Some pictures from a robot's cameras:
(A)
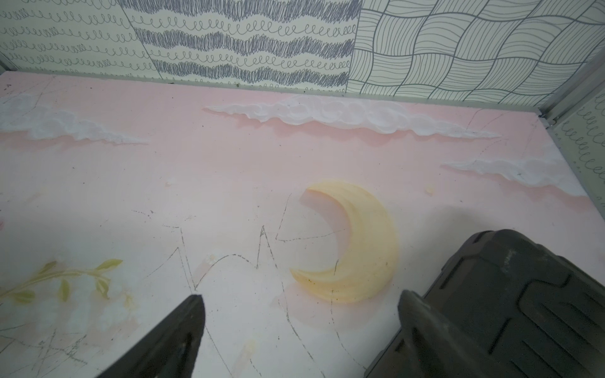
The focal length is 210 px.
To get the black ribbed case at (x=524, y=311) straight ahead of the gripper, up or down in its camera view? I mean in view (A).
Down
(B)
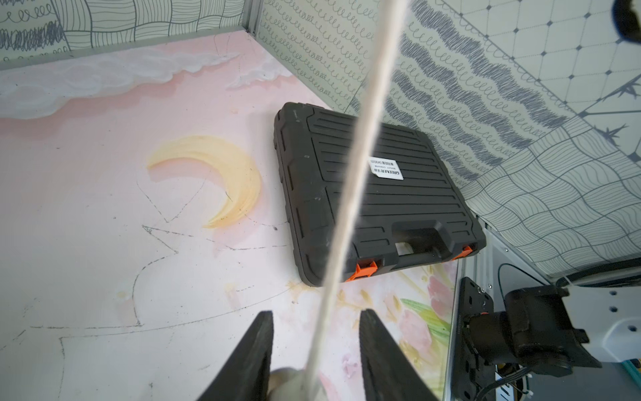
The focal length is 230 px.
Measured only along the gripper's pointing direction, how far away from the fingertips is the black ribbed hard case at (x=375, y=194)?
Around 0.250 m
